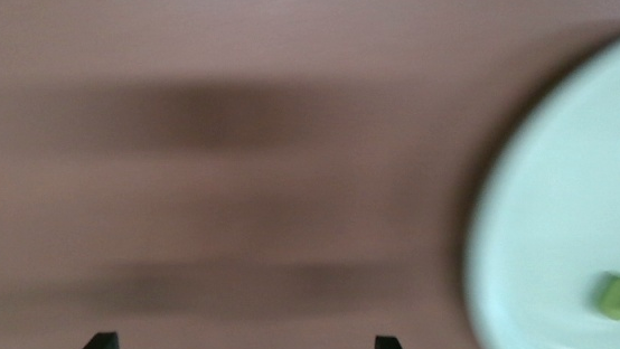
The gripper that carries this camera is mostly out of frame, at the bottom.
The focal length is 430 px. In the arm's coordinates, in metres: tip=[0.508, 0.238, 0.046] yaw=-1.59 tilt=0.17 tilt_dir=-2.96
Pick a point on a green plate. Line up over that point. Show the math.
Green plate: pixel (545, 288)
Spot straight below the gripper: (252, 279)
Error right in the picture ≈ 0.147 m
Error up in the picture ≈ -0.007 m
Picture right, in the arm's axes = (cos(yaw), sin(yaw)) = (cos(-1.59), sin(-1.59)) = (-0.019, -1.000)
Picture up, in the arm's axes = (-sin(yaw), cos(yaw)) = (1.000, -0.019)
Move = error right × picture right + error up × picture up = 0.147 × (-0.019, -1.000) + (-0.007) × (1.000, -0.019) = (-0.010, -0.147) m
Target = tip + move = (0.508, 0.238) + (-0.010, -0.147) = (0.498, 0.091) m
Distance to move = √((-0.010)² + (-0.147)²) = 0.147 m
Lined up to begin with (within 0.02 m)? 0.147 ≥ 0.02, so no
